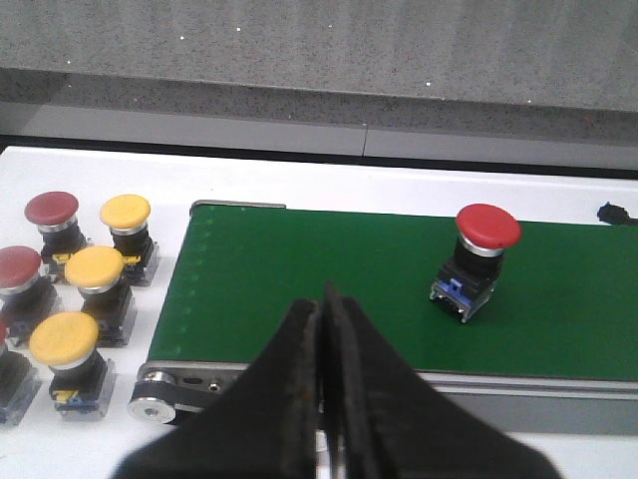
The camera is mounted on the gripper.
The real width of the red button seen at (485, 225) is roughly 0.04 meters.
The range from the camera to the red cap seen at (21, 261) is 0.35 meters.
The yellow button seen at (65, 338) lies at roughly 0.30 meters from the camera.
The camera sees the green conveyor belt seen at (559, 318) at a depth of 0.35 meters.
